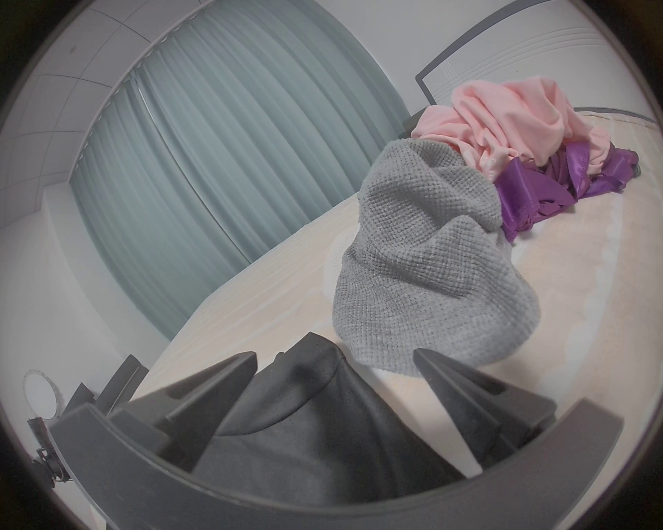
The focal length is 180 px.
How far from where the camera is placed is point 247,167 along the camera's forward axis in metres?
1.129

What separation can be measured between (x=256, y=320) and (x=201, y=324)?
433 millimetres

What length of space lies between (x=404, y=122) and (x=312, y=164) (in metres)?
0.837

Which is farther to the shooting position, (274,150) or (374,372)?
(274,150)

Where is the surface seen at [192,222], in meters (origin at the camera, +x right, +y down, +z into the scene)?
(-1.136, -0.353, 1.224)

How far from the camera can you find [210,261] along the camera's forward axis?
1.345 m

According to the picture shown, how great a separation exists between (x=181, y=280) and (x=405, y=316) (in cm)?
195.8

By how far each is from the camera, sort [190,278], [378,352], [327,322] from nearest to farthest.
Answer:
[378,352], [327,322], [190,278]

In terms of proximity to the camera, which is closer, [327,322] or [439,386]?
[439,386]

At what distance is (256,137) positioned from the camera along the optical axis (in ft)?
3.453

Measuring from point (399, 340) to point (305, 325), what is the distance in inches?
4.95

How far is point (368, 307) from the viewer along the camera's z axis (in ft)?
0.370

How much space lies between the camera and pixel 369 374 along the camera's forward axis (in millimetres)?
103

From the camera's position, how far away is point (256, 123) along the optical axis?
3.313 feet

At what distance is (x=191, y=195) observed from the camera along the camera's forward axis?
1151mm

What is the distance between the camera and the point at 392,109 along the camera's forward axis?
1.079 metres

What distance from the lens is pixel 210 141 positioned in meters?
1.013

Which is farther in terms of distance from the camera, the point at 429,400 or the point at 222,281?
the point at 222,281

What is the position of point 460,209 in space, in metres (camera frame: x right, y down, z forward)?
(0.075, -0.032, 0.088)

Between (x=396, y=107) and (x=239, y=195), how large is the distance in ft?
4.636

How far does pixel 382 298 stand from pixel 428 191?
0.070m

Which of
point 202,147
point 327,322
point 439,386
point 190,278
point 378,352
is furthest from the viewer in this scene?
point 190,278

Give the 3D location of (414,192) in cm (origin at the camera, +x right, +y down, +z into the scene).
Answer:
(4.9, -4.3, 9.5)
